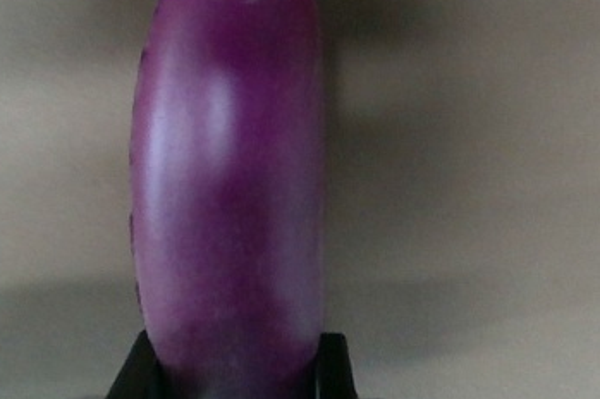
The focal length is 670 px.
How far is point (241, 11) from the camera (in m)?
0.11
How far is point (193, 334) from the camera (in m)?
0.13
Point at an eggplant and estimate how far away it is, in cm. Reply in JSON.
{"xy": [229, 86], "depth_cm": 11.3}
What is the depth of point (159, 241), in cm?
12.4
